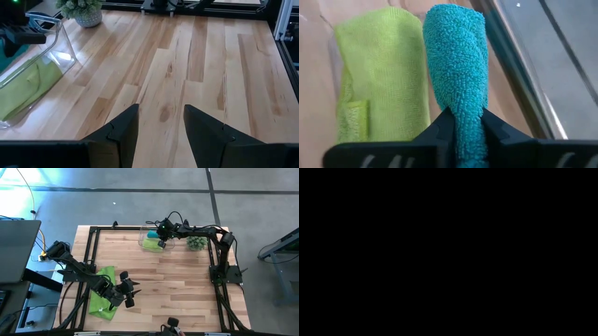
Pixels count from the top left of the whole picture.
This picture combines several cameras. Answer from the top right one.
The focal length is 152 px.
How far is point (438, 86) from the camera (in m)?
0.092
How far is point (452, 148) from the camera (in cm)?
7.1
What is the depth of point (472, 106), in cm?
7.9
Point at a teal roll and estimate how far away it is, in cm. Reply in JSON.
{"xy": [458, 70], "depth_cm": 8.8}
